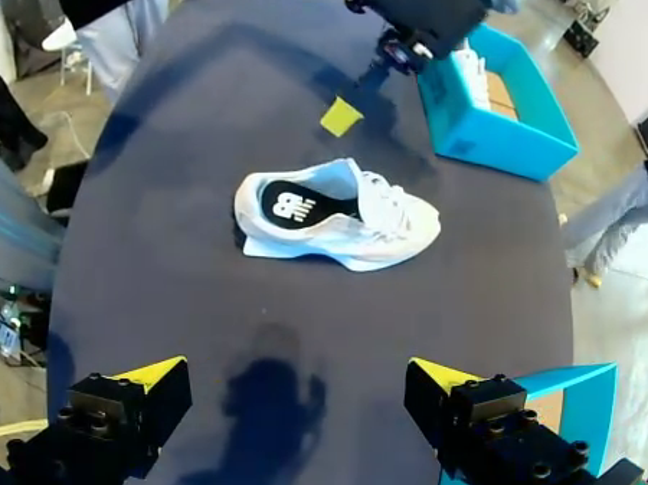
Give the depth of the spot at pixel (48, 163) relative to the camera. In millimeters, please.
1168 mm

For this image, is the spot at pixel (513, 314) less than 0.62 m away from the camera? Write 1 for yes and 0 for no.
1

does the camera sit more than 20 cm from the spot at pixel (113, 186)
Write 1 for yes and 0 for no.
1

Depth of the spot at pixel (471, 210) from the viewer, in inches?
19.7 in

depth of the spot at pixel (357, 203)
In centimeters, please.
36.9 cm

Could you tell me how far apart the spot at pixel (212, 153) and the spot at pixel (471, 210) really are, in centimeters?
45.8 cm

